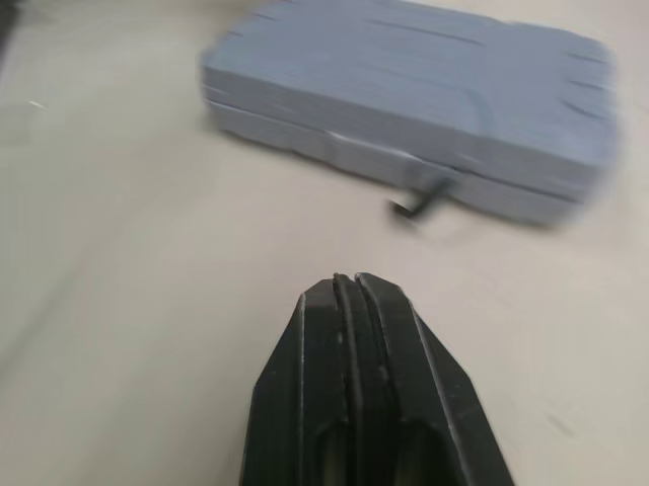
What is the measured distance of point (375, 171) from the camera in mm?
185

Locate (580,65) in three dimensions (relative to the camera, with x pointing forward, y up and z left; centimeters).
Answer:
(19.0, 8.7, -12.5)

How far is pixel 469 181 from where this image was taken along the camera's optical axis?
17.4 cm

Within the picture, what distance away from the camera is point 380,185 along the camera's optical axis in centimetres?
19.2

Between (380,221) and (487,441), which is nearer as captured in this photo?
(487,441)

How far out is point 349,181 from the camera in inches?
7.63

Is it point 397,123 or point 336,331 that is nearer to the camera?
point 336,331

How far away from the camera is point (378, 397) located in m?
0.06

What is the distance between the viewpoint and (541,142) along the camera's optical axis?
158 mm

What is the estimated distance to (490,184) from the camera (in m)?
0.17

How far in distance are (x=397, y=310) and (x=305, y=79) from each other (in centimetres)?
14.2

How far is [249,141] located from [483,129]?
117 millimetres

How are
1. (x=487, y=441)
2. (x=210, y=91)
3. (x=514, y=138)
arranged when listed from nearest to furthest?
(x=487, y=441), (x=514, y=138), (x=210, y=91)

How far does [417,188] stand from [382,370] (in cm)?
13.4

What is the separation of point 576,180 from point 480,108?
0.162 feet

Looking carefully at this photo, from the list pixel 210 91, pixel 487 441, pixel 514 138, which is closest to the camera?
pixel 487 441

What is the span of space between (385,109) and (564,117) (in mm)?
76

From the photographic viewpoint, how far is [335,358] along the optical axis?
62mm

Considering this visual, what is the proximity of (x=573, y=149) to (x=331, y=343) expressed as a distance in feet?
0.48

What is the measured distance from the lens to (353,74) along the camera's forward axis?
184mm

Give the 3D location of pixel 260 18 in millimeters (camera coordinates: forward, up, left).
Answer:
(218, 125, 35)

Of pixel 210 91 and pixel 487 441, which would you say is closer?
pixel 487 441

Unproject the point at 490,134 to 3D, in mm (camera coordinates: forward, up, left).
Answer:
(159, 44, -67)
